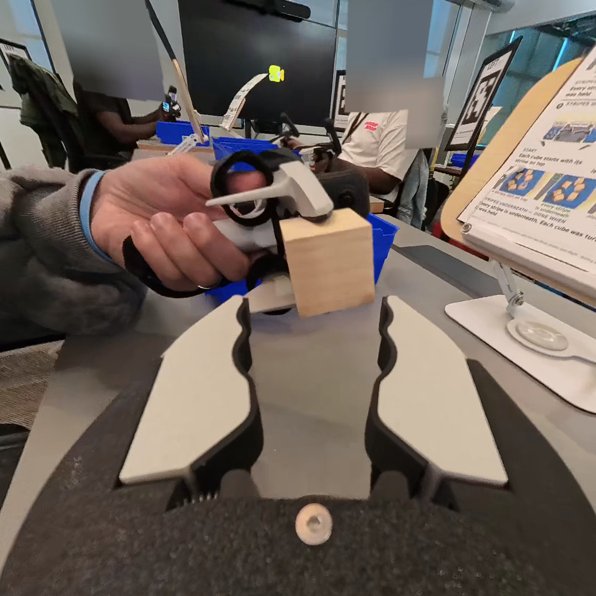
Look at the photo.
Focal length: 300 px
the white stand seen at <560, 371> depth (centimetres):
32.7
lens-to-blue bin seen at <383, 242> distance (centimetres):
45.9
depth offset pixel <114, 309> relative to the grey table seen at <308, 425> (centimetres):
6.0
camera depth of the instruction board seen at <575, 181> (centimetres):
29.7
